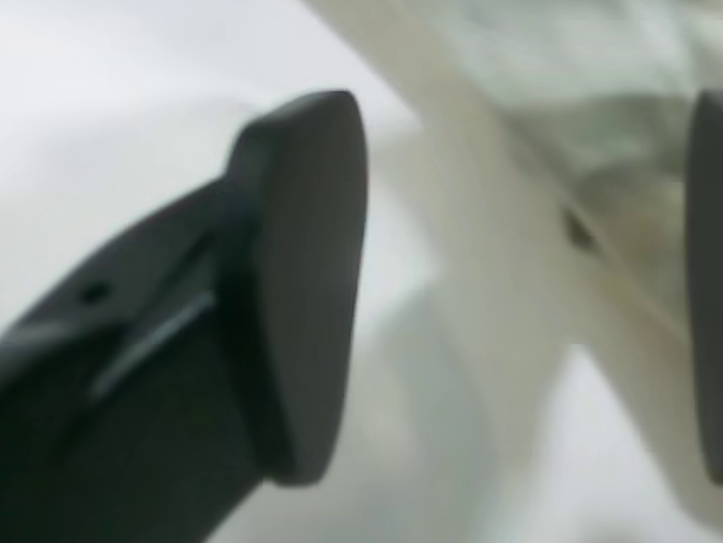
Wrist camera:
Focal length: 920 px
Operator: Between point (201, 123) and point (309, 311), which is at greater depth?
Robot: Point (201, 123).
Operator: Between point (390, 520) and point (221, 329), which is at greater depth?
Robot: Point (390, 520).
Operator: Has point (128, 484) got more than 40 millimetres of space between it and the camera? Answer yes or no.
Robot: Yes.
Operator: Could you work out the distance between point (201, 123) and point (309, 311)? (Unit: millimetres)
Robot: 41 millimetres.
